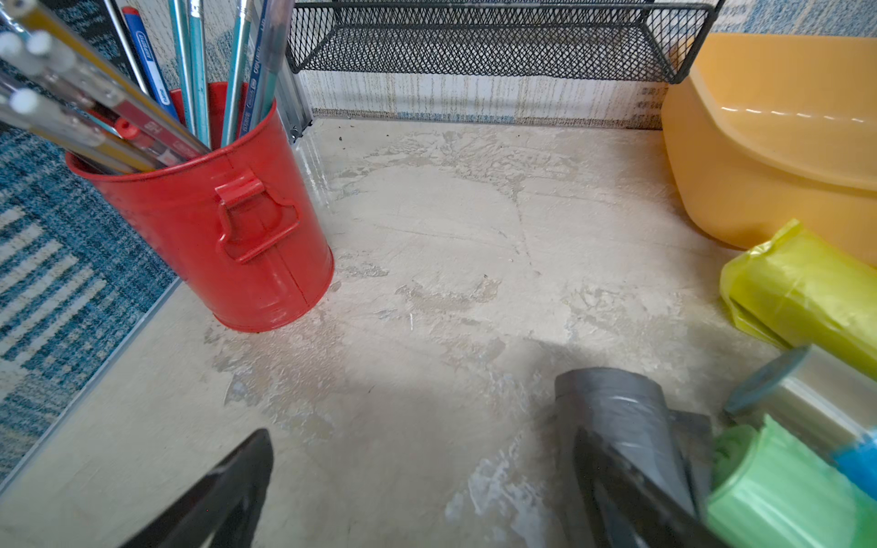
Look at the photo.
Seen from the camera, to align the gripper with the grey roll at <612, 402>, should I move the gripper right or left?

Right.

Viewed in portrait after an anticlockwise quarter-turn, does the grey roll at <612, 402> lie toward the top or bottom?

Top.

